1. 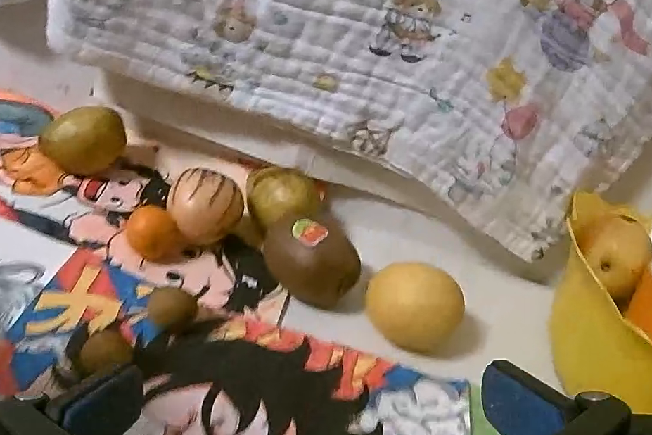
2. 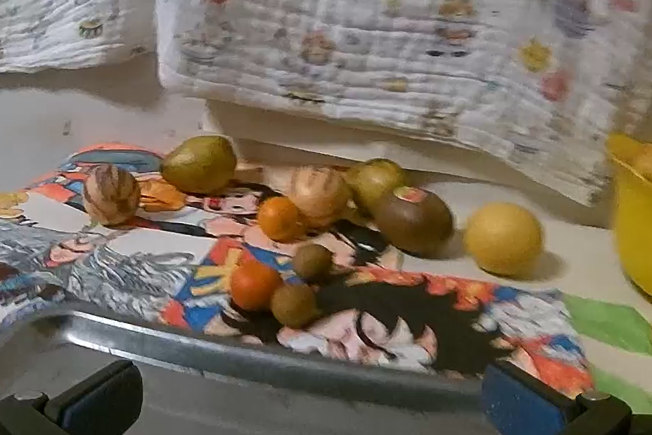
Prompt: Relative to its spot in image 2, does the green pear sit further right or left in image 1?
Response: left

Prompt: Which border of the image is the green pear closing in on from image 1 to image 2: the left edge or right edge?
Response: right edge

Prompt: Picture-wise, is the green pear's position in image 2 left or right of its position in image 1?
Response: right

